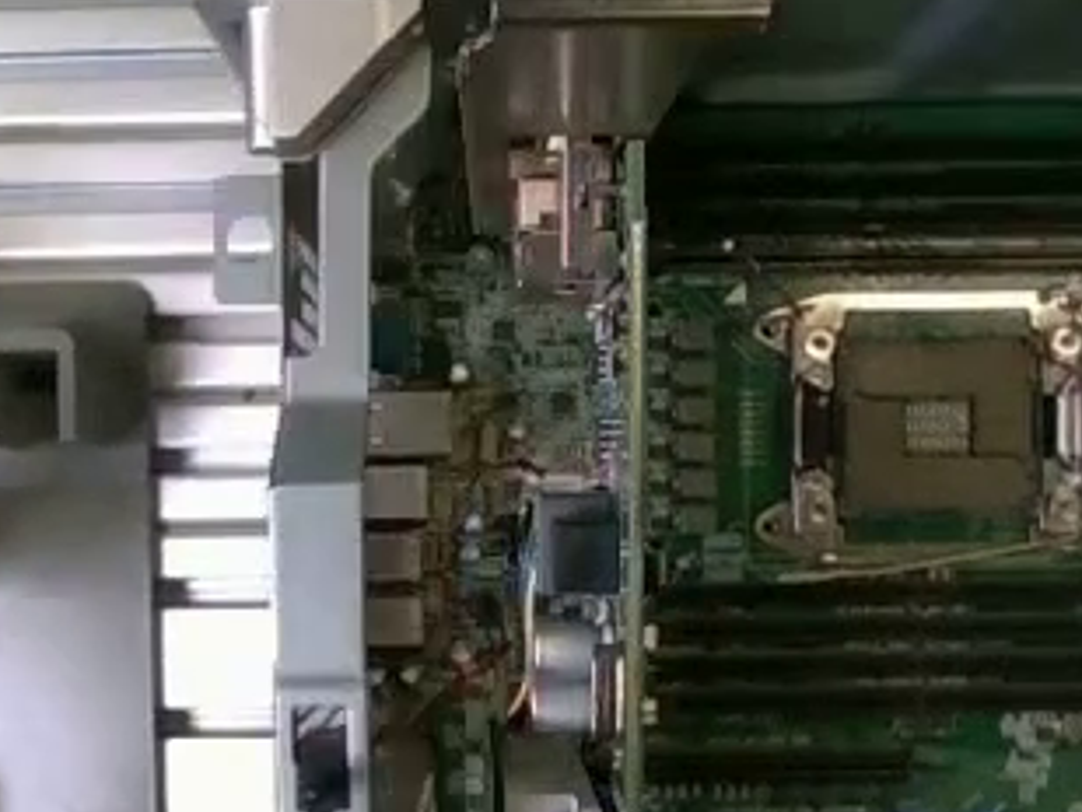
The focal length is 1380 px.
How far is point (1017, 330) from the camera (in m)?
0.386
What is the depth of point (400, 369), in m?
0.390
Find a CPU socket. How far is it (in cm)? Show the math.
Position in the image: (954, 411)
Edge pixels: (933, 296), (939, 545)
Apparent span = sqrt((939 - 933)^2 + (545 - 296)^2) = 249 px
Actual span: about 7.0 cm
Distance = focal length * actual span / apparent span = 1380 * 7.0 / 249 = 38.8 cm
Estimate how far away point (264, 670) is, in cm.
41.7
